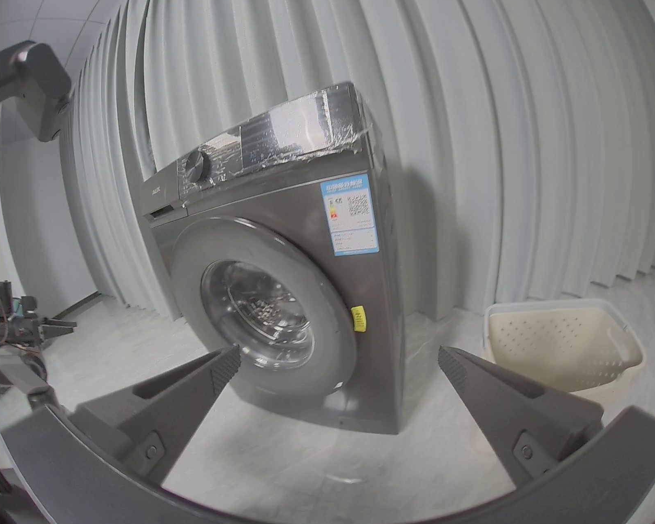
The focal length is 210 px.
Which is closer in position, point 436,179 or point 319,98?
point 319,98

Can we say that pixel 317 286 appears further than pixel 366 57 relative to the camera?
No

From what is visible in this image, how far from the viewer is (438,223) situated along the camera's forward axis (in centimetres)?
74.7

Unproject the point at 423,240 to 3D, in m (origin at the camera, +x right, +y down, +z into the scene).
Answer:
(0.391, -0.082, 0.818)

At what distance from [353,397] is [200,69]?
59.44 inches

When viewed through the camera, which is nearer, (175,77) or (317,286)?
(317,286)

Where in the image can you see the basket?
[562,340]

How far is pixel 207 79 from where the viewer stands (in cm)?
77.1

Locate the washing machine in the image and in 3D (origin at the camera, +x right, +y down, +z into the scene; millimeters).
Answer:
(285, 256), at (-70, -9, 353)

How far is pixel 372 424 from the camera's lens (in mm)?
516

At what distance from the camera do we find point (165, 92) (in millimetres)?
791

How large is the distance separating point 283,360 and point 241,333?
0.469 feet

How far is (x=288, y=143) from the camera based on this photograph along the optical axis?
26.7cm

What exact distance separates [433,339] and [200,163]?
99.4 centimetres

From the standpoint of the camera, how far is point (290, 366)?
0.502 m

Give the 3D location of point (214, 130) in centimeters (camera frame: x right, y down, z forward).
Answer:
(-58.2, -65.2, 89.0)

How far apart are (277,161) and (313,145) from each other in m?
0.060

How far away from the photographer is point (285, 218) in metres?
0.327

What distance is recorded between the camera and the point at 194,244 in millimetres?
417
